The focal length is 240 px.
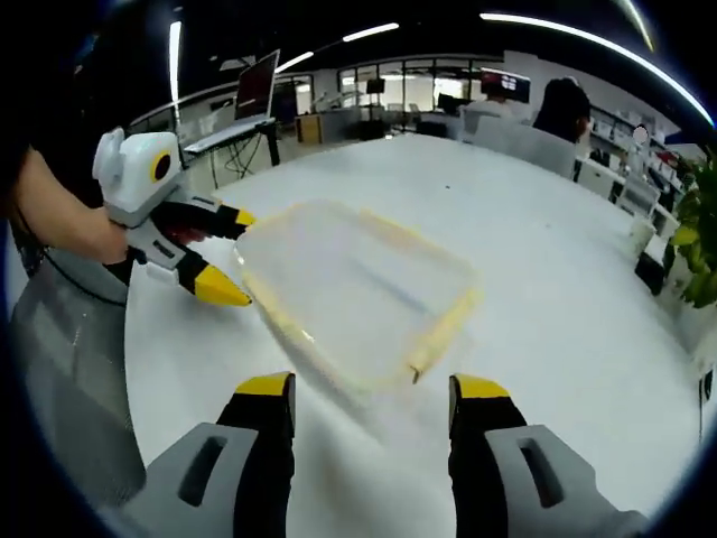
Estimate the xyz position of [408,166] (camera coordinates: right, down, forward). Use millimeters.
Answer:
(100, -264, 544)

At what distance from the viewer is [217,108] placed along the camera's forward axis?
3.647m

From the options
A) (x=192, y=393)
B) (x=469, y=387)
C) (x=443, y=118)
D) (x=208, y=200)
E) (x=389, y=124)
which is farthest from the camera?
(x=389, y=124)

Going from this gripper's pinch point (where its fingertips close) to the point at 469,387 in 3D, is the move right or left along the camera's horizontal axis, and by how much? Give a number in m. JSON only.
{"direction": "right", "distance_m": 0.032}

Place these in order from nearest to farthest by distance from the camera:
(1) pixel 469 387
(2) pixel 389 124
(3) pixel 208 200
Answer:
(1) pixel 469 387, (3) pixel 208 200, (2) pixel 389 124

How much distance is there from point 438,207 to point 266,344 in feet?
1.023

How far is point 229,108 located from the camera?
12.465 ft

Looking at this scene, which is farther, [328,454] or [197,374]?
[197,374]

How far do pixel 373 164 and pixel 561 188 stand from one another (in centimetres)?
56.5

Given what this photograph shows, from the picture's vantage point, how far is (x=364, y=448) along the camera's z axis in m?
0.121

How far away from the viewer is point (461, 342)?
178 millimetres

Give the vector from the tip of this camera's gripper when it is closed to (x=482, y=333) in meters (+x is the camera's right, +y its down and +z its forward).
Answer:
(0.087, -0.003, 0.056)

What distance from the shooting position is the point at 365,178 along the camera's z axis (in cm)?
47.6

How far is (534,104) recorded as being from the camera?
6.025 ft

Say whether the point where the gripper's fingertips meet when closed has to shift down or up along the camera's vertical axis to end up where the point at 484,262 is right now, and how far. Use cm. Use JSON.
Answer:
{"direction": "up", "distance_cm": 6.7}

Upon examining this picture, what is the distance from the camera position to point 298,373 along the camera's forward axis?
6.45 inches

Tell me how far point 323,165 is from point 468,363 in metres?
0.586

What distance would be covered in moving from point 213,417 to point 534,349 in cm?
27.1

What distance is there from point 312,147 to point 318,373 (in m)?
4.881

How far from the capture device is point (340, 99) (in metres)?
4.246

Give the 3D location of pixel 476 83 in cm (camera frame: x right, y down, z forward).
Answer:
(225.4, -392.9, 336.5)

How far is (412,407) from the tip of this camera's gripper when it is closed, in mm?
44

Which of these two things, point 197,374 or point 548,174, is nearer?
point 197,374

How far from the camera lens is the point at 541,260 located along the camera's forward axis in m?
0.251

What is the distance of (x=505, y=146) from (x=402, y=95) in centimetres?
482.3

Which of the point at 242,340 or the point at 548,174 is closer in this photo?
the point at 242,340

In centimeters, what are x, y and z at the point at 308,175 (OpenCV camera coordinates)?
(-14.2, -23.2, 52.2)
